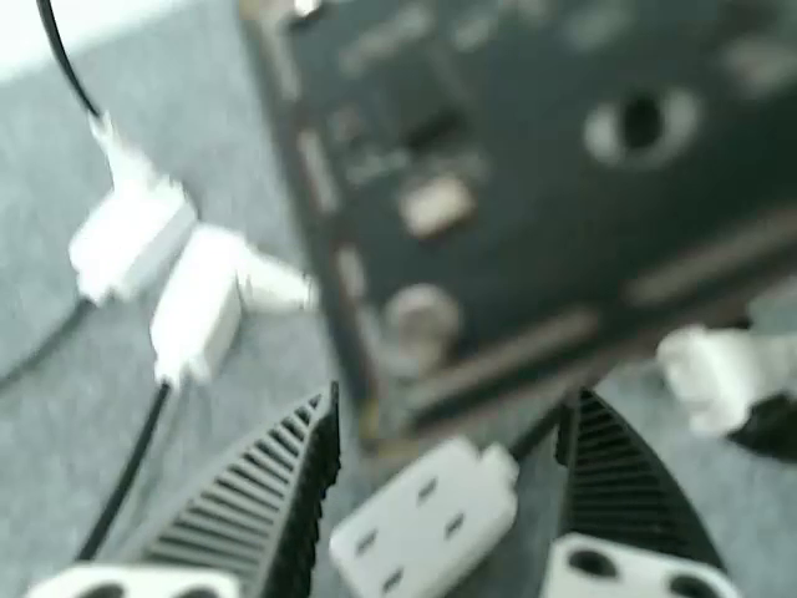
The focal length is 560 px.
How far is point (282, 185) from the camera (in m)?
0.266
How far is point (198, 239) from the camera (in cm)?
21.2
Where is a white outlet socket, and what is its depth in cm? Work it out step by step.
Location: (422, 521)
Endpoints: (393, 479), (470, 570)
Apparent size = sqrt((470 - 393)^2 + (570 - 479)^2) = 119 px
Actual size ≈ 3.2 cm
Depth = focal length * actual size / apparent size = 560 * 3.2 / 119 = 15.1 cm
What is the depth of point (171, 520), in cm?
8.3
